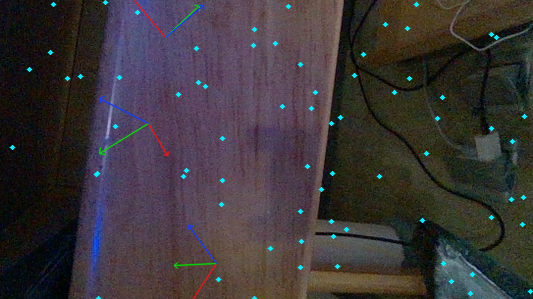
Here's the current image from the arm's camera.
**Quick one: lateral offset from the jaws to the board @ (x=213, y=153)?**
Left 10 mm

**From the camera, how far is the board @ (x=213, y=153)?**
~77 mm

